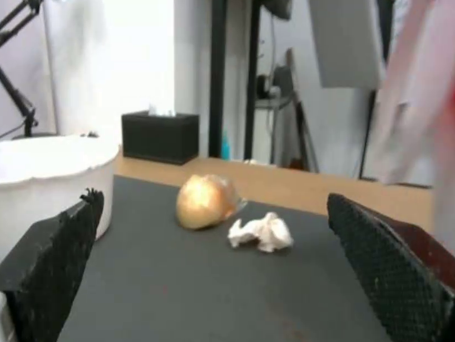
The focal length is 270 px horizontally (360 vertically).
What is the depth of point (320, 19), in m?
1.585
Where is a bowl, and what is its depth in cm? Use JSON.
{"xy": [8, 185], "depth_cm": 30.0}
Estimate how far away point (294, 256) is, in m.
0.378
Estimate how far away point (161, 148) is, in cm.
80.3
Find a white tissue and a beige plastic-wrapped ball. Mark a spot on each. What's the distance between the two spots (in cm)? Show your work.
White tissue: pixel (271, 230), depth ~ 37.7 cm
Beige plastic-wrapped ball: pixel (204, 205), depth ~ 42.1 cm
Offset across the image ~ 9.5 cm
Depth offset = 42.1 - 37.7 = 4.4 cm
Straight-line distance = sqrt(offset across the image**2 + depth offset**2) = sqrt(9.5**2 + 4.4**2) = 10.5 cm
